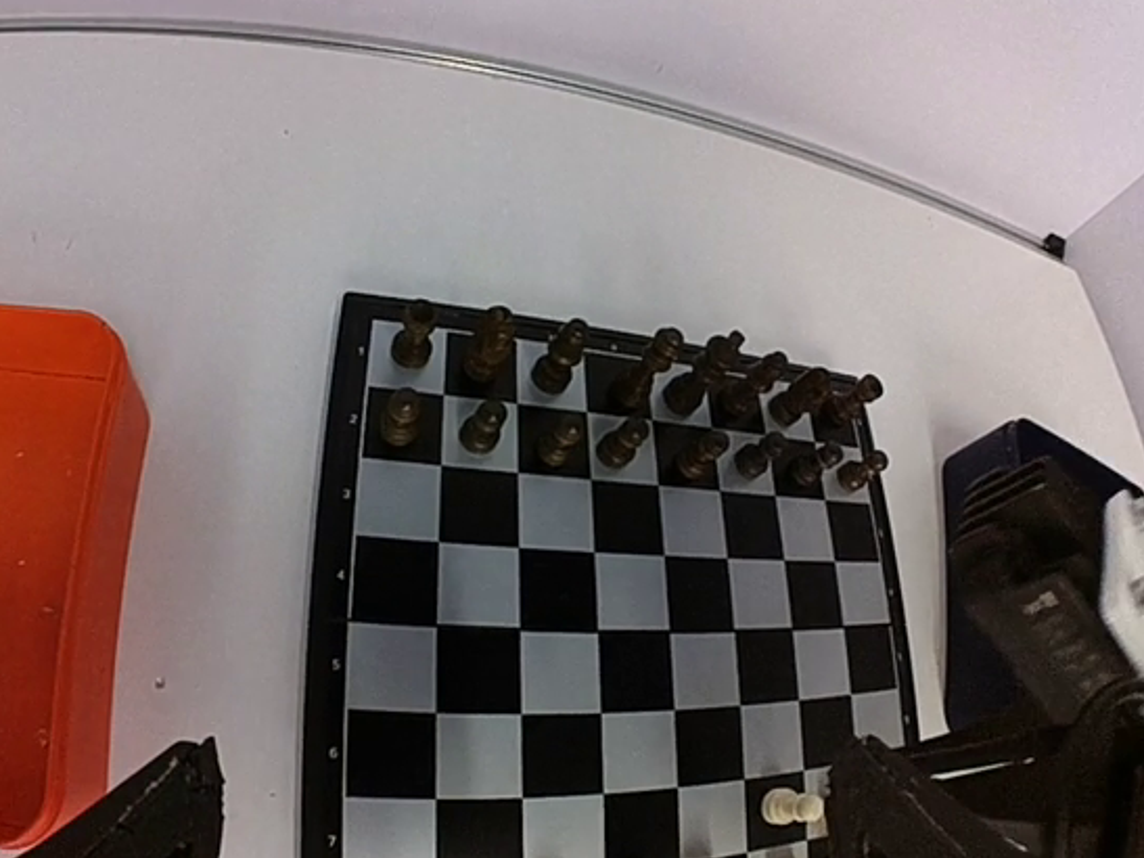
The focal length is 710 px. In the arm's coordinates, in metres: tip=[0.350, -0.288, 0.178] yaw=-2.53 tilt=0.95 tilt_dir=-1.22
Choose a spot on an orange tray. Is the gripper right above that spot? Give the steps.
Orange tray: pixel (13, 423)
Where the gripper would land: (373, 771)
Offset right in the picture ≈ -0.164 m
Offset up in the picture ≈ 0.118 m
Picture right, in the arm's axes = (cos(yaw), sin(yaw)) = (cos(-2.53), sin(-2.53)) = (-0.819, -0.574)
Picture up, in the arm's axes = (-sin(yaw), cos(yaw)) = (0.574, -0.819)
Move = offset right × picture right + offset up × picture up = -0.164 × (-0.819, -0.574) + 0.118 × (0.574, -0.819) = (0.202, -0.003) m
New position = tip + move = (0.350, -0.288) + (0.202, -0.003) = (0.552, -0.291) m
Length of the move = √(0.202² + (-0.003)²) = 0.202 m
Lined up (within 0.02 m)? 0.202 ≥ 0.02, so no
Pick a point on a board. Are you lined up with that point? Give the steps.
Board: pixel (572, 664)
Where the gripper would land: (373, 771)
Offset right in the picture ≈ 0.074 m
Offset up in the picture ≈ 0.042 m
Picture right, in the arm's axes = (cos(yaw), sin(yaw)) = (cos(-2.53), sin(-2.53)) = (-0.819, -0.574)
Picture up, in the arm's axes = (-sin(yaw), cos(yaw)) = (0.574, -0.819)
Move = offset right × picture right + offset up × picture up = 0.074 × (-0.819, -0.574) + 0.042 × (0.574, -0.819) = (-0.036, -0.077) m
New position = tip + move = (0.350, -0.288) + (-0.036, -0.077) = (0.314, -0.365) m
Length of the move = √((-0.036)² + (-0.077)²) = 0.085 m
Lined up (within 0.02 m)? 0.085 ≥ 0.02, so no
